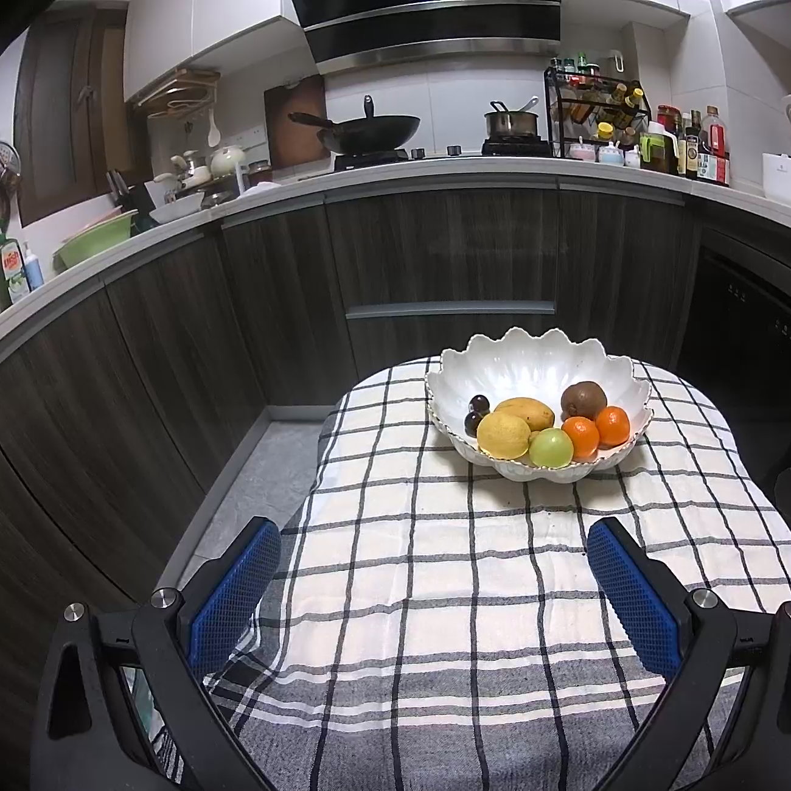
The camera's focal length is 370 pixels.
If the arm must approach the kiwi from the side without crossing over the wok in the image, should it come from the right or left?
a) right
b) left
a)
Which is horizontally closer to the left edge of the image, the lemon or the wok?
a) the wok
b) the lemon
a)
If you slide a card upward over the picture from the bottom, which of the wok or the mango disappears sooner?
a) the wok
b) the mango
b)
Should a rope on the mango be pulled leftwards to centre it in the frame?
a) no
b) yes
b)
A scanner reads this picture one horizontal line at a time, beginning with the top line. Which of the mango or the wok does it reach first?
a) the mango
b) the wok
b)
